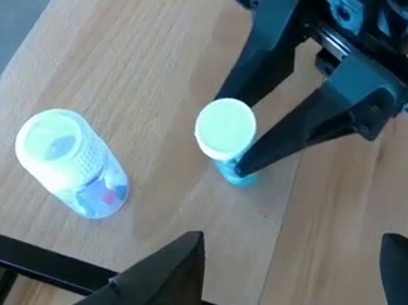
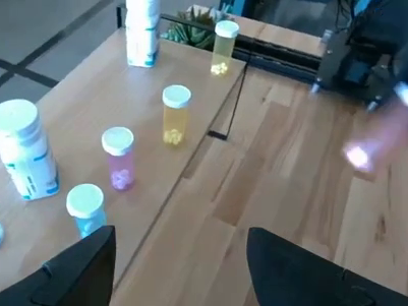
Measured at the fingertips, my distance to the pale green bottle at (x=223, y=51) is 35 centimeters.
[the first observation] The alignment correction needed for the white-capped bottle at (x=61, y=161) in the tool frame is 9 centimeters to the left and 1 centimeter up.
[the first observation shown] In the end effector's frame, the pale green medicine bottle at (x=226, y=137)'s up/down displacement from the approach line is 1 centimeter up.
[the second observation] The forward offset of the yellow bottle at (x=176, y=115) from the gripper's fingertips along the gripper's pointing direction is 23 centimeters.
